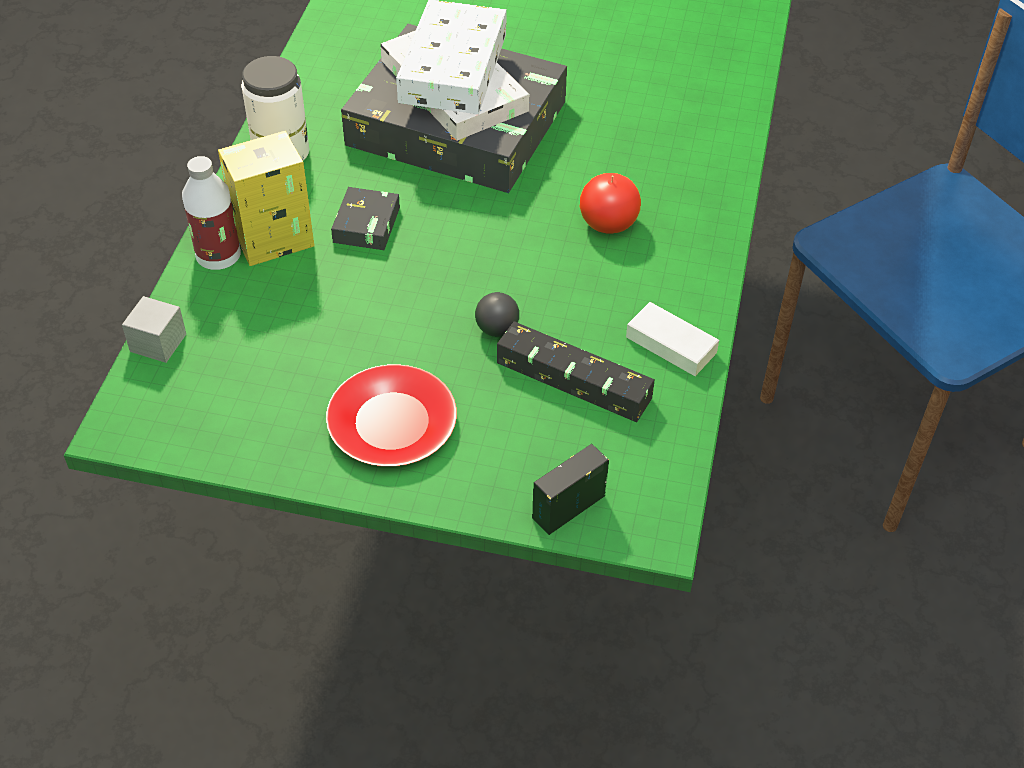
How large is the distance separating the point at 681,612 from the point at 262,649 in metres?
0.774

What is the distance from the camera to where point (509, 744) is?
2.453 meters

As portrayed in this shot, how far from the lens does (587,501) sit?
162.0 cm

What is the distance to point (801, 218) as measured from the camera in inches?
130.40

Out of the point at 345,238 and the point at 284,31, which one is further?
the point at 284,31

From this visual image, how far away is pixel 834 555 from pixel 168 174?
5.900 feet

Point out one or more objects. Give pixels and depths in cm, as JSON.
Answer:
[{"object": "box", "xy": [575, 371], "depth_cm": 171.6}, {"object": "block", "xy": [672, 338], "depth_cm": 176.7}]

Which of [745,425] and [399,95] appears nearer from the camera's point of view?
[399,95]

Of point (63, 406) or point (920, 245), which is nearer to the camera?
point (920, 245)

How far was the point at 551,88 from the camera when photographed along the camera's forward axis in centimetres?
201.9

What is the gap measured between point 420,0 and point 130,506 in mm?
1159

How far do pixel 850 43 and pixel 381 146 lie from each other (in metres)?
2.128

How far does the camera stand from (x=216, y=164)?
341.0cm

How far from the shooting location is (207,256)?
1.855 meters

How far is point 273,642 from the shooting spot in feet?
8.451

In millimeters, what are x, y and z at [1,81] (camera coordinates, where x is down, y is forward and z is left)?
(-773, 3604, 1304)

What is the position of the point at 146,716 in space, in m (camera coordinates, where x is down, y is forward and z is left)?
(0.584, 2.479, 0.642)

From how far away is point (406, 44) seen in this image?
2.030 meters
